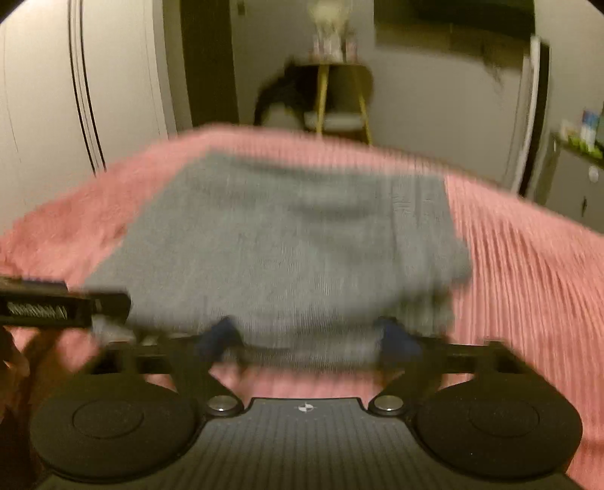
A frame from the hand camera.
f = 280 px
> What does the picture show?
A folded grey cloth lies on a pink bedspread in front of a black gripper, with white cabinet doors and a small table in the background.
> how much deeper in the frame is the bedspread at pixel (528, 282) than point (412, 392)
Answer in feet.
0.5
> What's the straight distance from point (442, 56) over to point (210, 24), in feet?
7.2
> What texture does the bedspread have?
It has a ribbed texture of narrow parallel lines.
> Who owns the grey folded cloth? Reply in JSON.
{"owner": null, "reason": "can't tell from the photo"}
> Distance of the bedspread at pixel (528, 282) relative to the point at pixel (286, 241), in feet?
0.8
